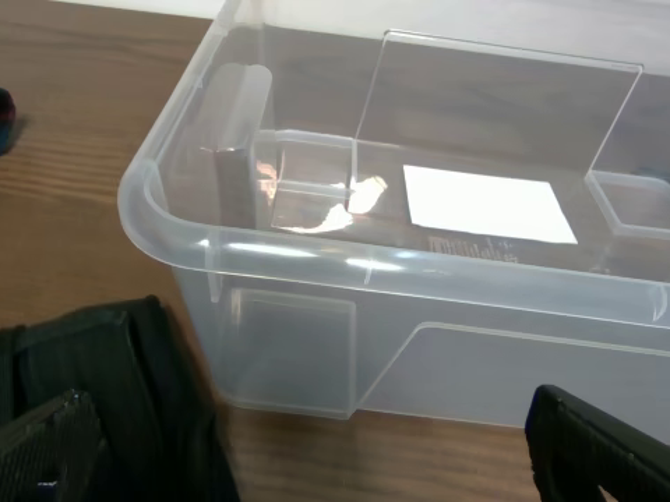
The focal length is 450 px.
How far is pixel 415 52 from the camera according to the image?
1.116 feet

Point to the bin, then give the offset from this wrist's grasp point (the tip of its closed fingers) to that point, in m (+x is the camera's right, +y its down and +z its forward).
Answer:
(292,349), offset (-0.009, 0.005, 0.084)

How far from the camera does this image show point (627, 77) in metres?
0.349

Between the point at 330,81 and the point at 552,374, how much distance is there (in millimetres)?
265

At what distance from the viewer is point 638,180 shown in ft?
1.386

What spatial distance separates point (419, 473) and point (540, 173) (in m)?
0.286

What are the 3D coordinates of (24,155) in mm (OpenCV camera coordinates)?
(-237, -73, 327)

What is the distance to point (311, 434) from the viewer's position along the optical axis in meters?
0.221

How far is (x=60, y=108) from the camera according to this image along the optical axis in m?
0.374

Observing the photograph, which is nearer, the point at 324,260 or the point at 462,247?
the point at 324,260

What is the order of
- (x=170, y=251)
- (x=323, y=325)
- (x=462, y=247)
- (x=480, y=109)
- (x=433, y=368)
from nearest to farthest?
(x=170, y=251) → (x=323, y=325) → (x=433, y=368) → (x=462, y=247) → (x=480, y=109)

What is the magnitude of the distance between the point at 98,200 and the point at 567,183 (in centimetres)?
37.6

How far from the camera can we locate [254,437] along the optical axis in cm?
21.6

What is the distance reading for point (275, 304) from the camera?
6.05 inches

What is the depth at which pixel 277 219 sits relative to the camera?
1.038ft

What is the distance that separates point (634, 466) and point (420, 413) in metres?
0.173

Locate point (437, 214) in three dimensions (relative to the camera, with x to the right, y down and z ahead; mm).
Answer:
(76, -28, 346)

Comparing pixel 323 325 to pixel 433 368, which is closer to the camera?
pixel 323 325
